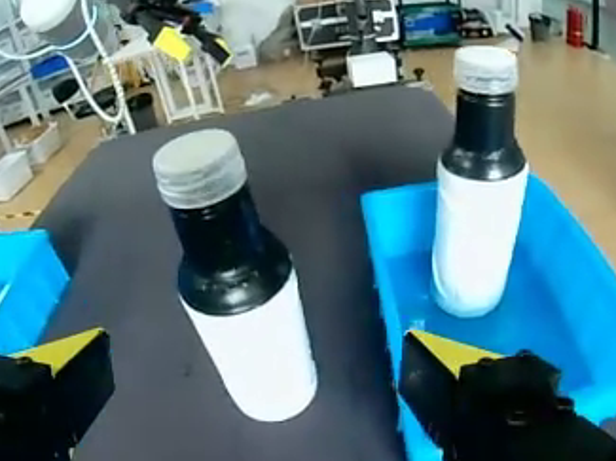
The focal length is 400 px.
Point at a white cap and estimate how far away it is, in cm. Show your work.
Location: (201, 165)
Opposite edges: (158, 184), (240, 154)
Apparent size = √((240 − 158)² + (184 − 154)²) = 87 px
Physical size ≈ 3.8 cm
Distance from the camera = focal length × physical size / apparent size = 400 × 3.8 / 87 = 17.5 cm
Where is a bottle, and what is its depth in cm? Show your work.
Location: (239, 289)
Opposite edges: (181, 295), (291, 259)
Apparent size = √((291 − 181)² + (295 − 259)²) = 116 px
Physical size ≈ 5.9 cm
Distance from the camera = focal length × physical size / apparent size = 400 × 5.9 / 116 = 20.3 cm
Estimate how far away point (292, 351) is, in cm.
22.2
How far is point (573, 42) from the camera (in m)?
3.07
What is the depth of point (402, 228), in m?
0.35
